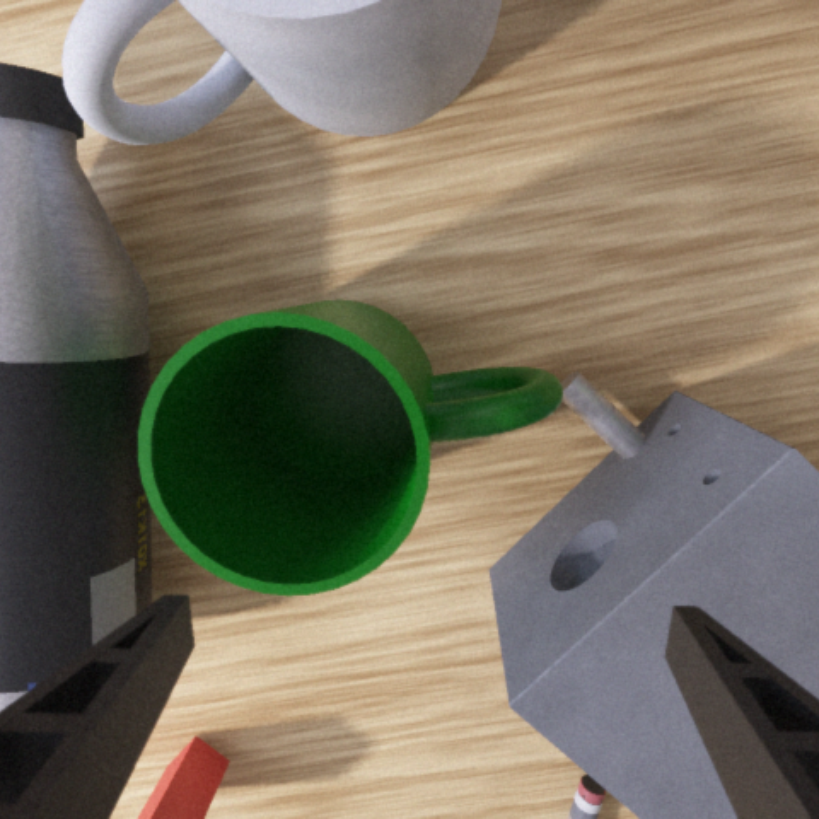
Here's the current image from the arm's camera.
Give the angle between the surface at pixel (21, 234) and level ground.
39 deg
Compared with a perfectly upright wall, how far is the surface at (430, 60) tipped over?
0 deg
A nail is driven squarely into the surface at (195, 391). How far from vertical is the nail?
90 deg
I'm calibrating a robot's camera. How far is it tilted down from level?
78 deg
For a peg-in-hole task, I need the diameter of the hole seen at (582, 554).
3 cm
